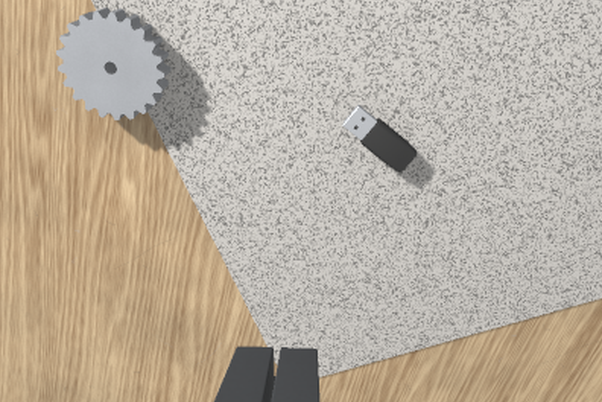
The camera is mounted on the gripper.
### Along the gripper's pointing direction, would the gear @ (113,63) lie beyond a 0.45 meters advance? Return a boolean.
false

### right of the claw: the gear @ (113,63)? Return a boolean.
false

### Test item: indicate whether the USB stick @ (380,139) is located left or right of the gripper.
right

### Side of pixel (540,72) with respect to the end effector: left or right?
right

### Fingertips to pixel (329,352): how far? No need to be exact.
~27 centimeters

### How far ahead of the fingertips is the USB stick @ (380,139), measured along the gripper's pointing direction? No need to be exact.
~21 centimeters

